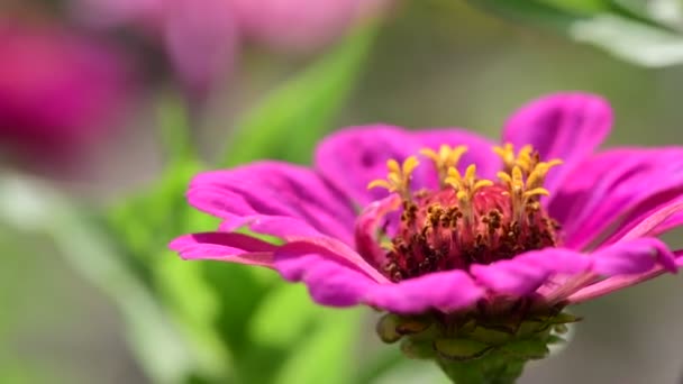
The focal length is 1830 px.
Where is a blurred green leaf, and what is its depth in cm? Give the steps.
Position in the image: (301, 106)
Endpoints: (220, 165), (376, 29)
Apparent size = √((376 - 220)² + (165 - 29)²) = 207 px
Physical size ≈ 3.4 cm
Depth = focal length × physical size / apparent size = 1830 × 3.4 / 207 = 30.1 cm
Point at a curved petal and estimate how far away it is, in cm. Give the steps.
Position in the image: (369, 290)
Endpoints: (276, 267), (481, 296)
Apparent size = √((481 - 276)² + (296 - 267)²) = 207 px
Physical size ≈ 2.3 cm
Depth = focal length × physical size / apparent size = 1830 × 2.3 / 207 = 20.3 cm
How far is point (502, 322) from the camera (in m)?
0.218
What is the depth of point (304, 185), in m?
0.245
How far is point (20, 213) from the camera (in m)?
0.315
